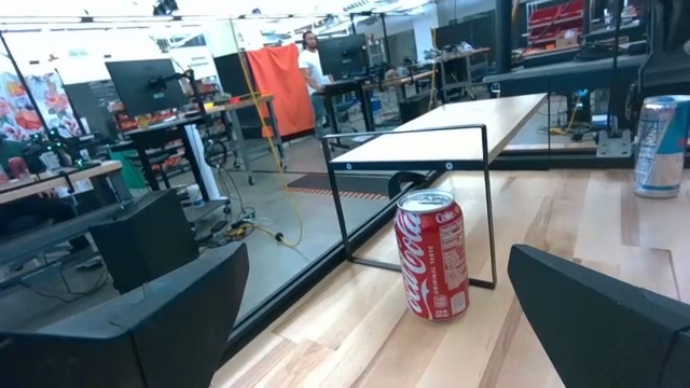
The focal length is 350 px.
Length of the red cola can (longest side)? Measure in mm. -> I'd put the red cola can at 130 mm.
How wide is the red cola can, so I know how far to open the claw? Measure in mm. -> About 60 mm.
